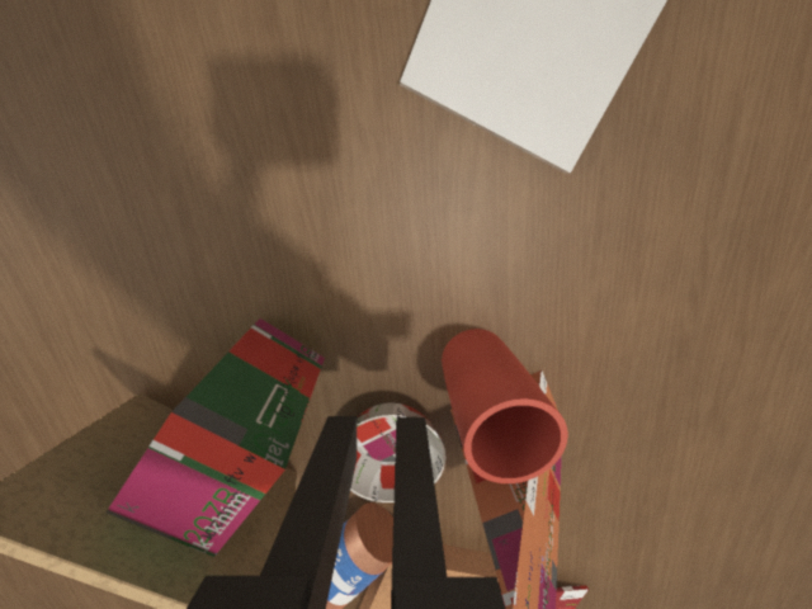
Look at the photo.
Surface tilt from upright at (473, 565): 0°
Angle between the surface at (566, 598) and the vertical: 79°
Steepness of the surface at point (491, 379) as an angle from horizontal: 90°
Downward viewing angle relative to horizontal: 70°
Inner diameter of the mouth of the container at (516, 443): 42 mm
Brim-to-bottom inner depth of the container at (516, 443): 75 mm
